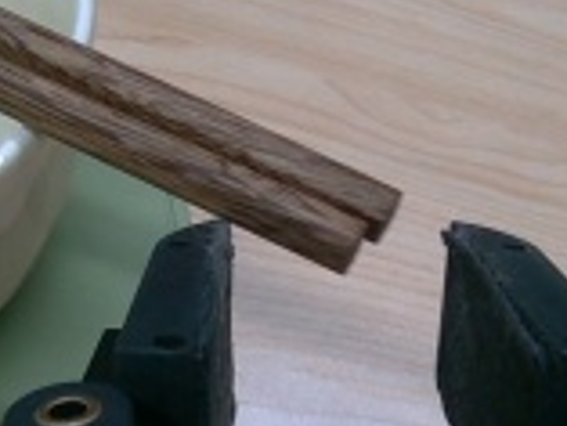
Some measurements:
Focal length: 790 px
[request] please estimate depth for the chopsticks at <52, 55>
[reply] Approximately 4.1 in.
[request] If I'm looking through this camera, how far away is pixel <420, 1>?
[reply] Approximately 10.5 in.
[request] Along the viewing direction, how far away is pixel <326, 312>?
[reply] Approximately 7.2 in.
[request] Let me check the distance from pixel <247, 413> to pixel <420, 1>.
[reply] Approximately 6.3 in.
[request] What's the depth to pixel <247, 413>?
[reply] Approximately 6.5 in.
